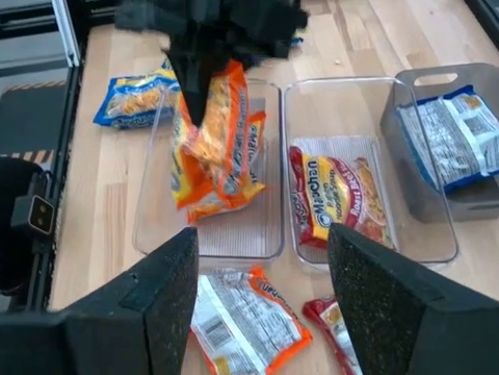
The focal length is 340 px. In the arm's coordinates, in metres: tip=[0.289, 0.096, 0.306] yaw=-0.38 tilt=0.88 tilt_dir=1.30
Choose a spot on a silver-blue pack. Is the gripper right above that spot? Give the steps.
Silver-blue pack: pixel (454, 136)
Spot straight below the gripper: (276, 335)
Error right in the image ≈ 0.241 m
Error up in the image ≈ 0.228 m
Image right, in the arm's axes = (cos(yaw), sin(yaw)) = (cos(-0.38), sin(-0.38)) = (0.929, -0.371)
Image up, in the arm's axes = (-sin(yaw), cos(yaw)) = (0.371, 0.929)
Move = error right * image right + error up * image up = 0.241 * (0.929, -0.371) + 0.228 * (0.371, 0.929) = (0.308, 0.122) m
Target = tip + move = (0.289, 0.096) + (0.308, 0.122) = (0.597, 0.218) m
Length of the move = sqrt(0.308^2 + 0.122^2) = 0.331 m
Lined up (within 0.02 m)? 0.331 >= 0.02, so no
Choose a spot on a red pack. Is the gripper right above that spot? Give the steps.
Red pack: pixel (335, 203)
Spot straight below the gripper: (276, 335)
Error right in the image ≈ 0.078 m
Error up in the image ≈ 0.142 m
Image right, in the arm's axes = (cos(yaw), sin(yaw)) = (cos(-0.38), sin(-0.38)) = (0.929, -0.371)
Image up, in the arm's axes = (-sin(yaw), cos(yaw)) = (0.371, 0.929)
Move = error right * image right + error up * image up = 0.078 * (0.929, -0.371) + 0.142 * (0.371, 0.929) = (0.125, 0.103) m
Target = tip + move = (0.289, 0.096) + (0.125, 0.103) = (0.414, 0.199) m
Length of the move = sqrt(0.125^2 + 0.103^2) = 0.162 m
Lined up (within 0.02 m)? 0.162 >= 0.02, so no
